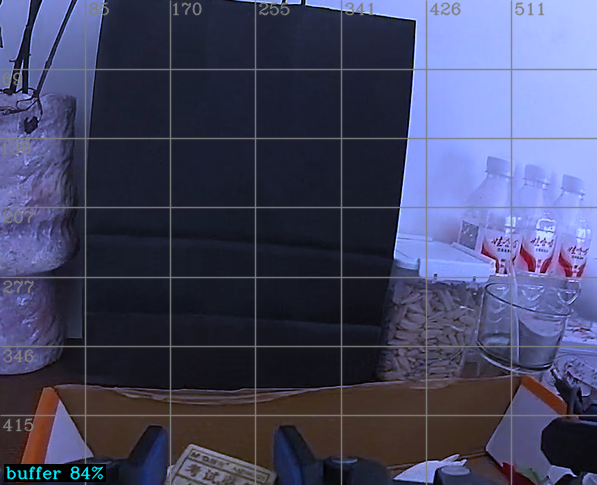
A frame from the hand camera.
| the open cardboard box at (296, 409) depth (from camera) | 30 cm |
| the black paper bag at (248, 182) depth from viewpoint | 40 cm |
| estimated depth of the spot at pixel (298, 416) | 30 cm |
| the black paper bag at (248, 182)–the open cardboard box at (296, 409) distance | 19 cm |
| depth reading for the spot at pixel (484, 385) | 34 cm |
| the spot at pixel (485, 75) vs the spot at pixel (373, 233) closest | the spot at pixel (373, 233) |
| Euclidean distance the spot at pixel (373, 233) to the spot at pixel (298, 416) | 18 cm |
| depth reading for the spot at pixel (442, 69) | 54 cm |
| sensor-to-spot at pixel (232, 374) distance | 43 cm |
